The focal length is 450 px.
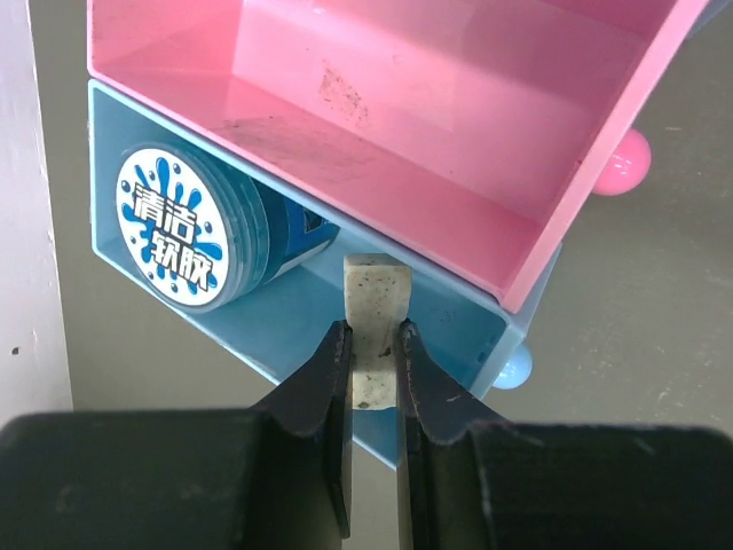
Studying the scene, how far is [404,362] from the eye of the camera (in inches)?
4.15

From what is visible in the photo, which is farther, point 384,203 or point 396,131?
point 396,131

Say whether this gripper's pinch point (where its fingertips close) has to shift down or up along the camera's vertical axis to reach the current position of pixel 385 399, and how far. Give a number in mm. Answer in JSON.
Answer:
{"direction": "down", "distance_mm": 21}

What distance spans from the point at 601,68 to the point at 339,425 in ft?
0.468

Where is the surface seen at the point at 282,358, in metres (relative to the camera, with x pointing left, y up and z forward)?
(0.036, -0.033, 0.178)

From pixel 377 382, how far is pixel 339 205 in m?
0.056

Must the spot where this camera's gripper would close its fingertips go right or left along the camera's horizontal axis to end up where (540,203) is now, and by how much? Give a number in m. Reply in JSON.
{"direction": "right", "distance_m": 0.062}

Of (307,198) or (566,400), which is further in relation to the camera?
(566,400)

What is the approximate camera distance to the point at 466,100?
169 millimetres

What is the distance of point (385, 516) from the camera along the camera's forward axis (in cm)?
26.7

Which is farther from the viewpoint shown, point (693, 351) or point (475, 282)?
point (693, 351)

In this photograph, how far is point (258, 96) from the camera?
0.200 meters

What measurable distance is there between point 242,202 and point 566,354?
5.57 inches

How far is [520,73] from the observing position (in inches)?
6.20

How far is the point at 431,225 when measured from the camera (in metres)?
0.137

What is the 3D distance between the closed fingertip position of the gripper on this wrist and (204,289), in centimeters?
6.5

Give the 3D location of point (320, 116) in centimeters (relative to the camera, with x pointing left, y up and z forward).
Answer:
(2.3, 7.1, 19.8)

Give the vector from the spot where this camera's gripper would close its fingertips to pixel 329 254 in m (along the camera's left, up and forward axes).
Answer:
(0.021, 0.029, 0.064)

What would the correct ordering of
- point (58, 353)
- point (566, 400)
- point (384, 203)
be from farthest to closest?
point (58, 353) → point (566, 400) → point (384, 203)

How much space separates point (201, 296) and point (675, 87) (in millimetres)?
175

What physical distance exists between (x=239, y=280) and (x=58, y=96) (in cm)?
22.7

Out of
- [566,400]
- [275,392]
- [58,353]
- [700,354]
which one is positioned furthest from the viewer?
[58,353]

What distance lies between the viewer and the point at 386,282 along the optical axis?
0.429 ft

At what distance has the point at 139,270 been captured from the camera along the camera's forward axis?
0.593 ft

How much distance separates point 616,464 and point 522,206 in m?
0.151

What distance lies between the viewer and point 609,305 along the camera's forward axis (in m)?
0.171

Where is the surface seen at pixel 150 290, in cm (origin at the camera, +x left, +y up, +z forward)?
(9.0, -0.6, 18.0)
